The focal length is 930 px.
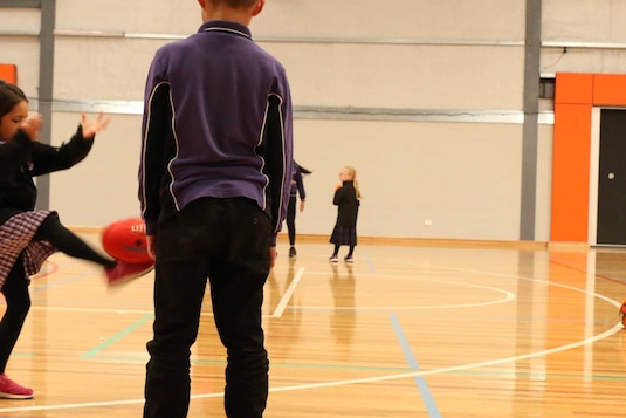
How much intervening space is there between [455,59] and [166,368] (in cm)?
1581

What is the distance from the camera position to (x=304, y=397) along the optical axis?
428 centimetres

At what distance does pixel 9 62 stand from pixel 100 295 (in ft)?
37.4

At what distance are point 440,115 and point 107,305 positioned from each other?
11526mm

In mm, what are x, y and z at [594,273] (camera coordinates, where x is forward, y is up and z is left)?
(12560, -844, -3688)

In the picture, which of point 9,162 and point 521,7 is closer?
point 9,162

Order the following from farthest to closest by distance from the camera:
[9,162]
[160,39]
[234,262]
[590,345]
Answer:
[160,39]
[590,345]
[9,162]
[234,262]

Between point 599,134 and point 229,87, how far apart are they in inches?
643

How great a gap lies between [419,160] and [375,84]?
5.54 ft

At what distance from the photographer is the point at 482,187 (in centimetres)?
1814

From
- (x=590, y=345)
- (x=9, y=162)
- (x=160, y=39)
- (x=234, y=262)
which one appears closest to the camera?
(x=234, y=262)

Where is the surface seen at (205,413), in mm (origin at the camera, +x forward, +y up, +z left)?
(3874, -854, 449)

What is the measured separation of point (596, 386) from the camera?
4.82 metres

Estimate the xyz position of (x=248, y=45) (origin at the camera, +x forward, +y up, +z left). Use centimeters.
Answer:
(290, 51, 20)

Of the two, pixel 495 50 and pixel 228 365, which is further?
pixel 495 50

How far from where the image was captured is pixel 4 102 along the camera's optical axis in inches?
150

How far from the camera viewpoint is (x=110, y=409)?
391 centimetres

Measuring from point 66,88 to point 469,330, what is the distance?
1323 centimetres

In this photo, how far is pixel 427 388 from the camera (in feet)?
15.2

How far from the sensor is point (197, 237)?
277cm

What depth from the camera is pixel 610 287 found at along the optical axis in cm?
1056

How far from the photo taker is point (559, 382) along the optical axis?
4.90 m

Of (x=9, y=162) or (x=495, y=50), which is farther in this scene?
(x=495, y=50)
